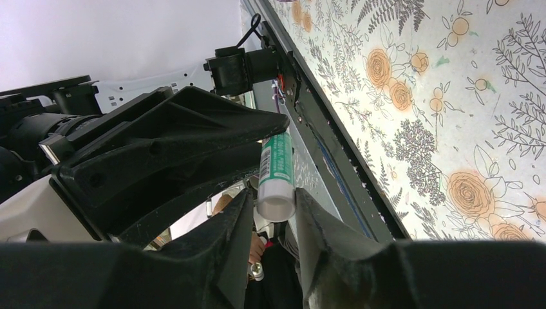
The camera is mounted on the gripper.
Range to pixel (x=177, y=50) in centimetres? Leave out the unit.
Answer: 81.0
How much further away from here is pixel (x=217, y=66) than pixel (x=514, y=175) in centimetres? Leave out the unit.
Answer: 31.5
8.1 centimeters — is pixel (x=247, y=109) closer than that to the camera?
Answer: No.
